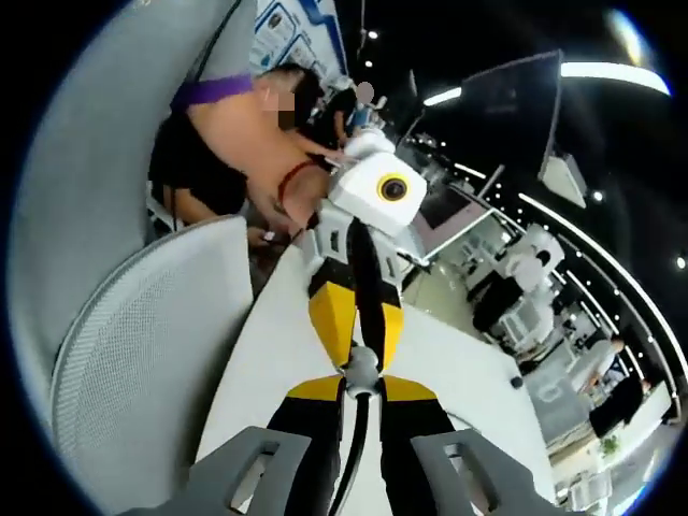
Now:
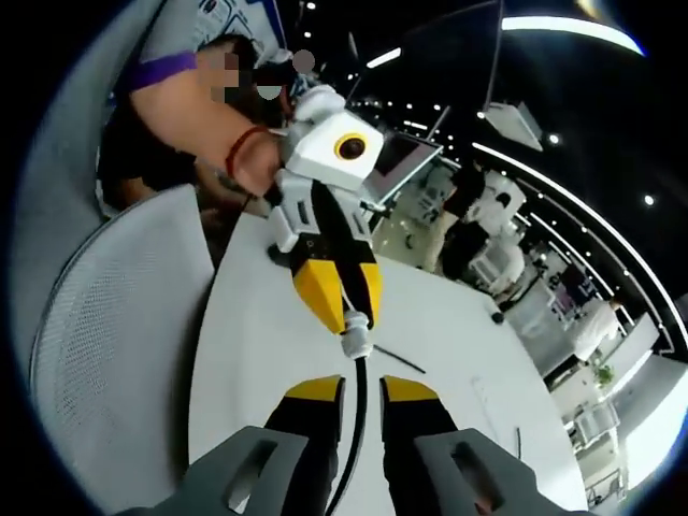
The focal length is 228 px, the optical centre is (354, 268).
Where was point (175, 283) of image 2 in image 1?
[213, 308]
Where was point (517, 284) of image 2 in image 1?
[543, 344]
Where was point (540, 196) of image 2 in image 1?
[578, 254]
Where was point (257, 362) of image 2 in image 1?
[279, 397]
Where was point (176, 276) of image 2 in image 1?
[215, 302]
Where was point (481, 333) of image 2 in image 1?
[495, 393]
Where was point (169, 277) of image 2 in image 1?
[208, 303]
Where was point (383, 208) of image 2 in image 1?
[426, 262]
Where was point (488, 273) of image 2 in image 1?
[516, 331]
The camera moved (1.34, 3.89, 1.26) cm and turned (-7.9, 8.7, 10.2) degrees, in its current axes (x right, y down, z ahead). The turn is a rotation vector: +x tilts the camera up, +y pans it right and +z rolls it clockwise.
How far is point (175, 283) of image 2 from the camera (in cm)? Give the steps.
Match in image 1: (213, 308)
Lens distortion: too large to triangulate
Depth by eye ≈ 24.3 cm
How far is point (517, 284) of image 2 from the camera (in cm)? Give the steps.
Match in image 1: (543, 344)
Lens distortion: too large to triangulate
Depth by eye ≈ 264.5 cm
